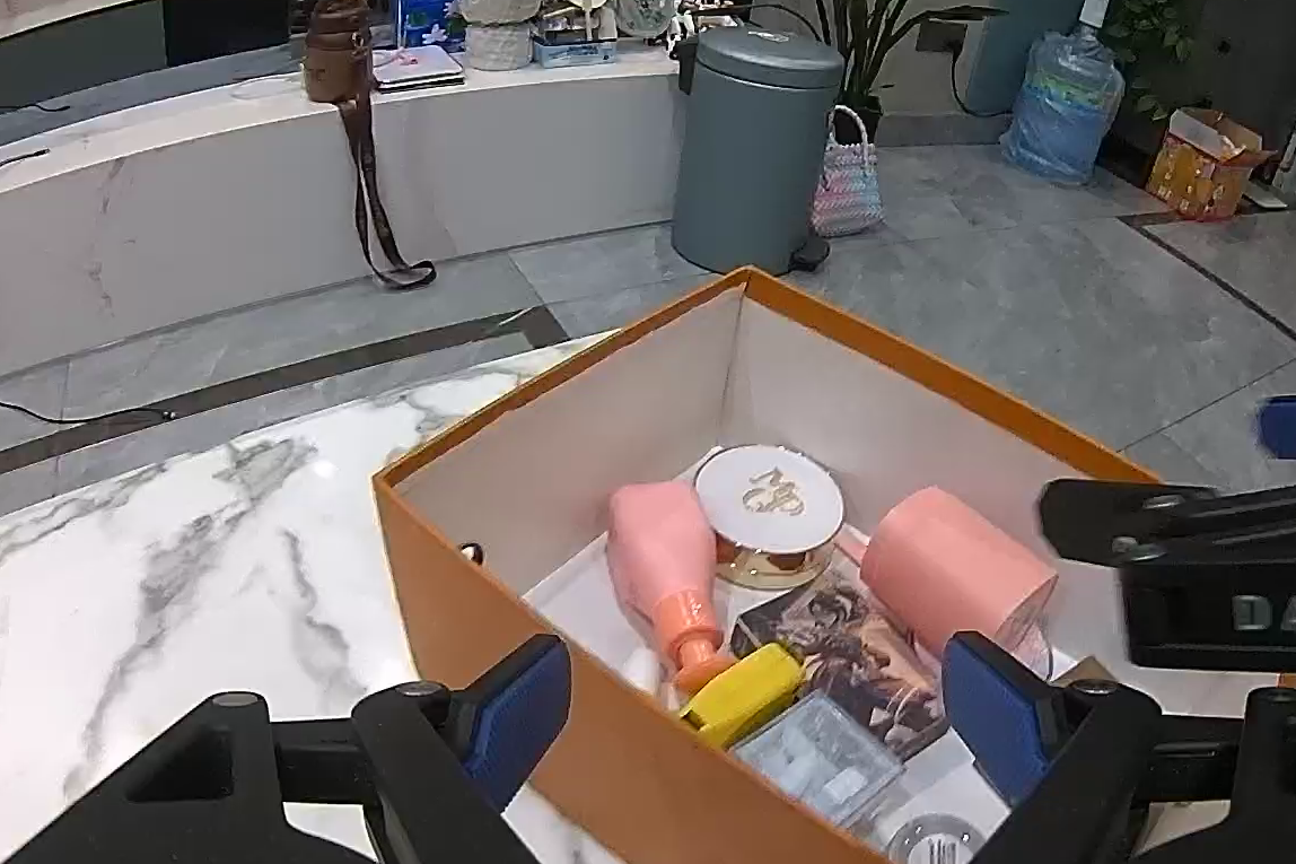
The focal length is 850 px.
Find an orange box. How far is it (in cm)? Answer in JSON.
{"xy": [1206, 160], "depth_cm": 207.9}
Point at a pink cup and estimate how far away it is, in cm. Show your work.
Pixel: (943, 568)
Endpoints: (914, 635), (994, 525)
Apparent size = √((994 - 914)² + (635 - 525)²) = 136 px
True size ≈ 5.7 cm
Distance = focal length · true size / apparent size = 850 · 5.7 / 136 = 35.6 cm
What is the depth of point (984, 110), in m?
2.190
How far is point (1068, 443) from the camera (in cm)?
33.4
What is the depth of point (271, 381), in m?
1.044
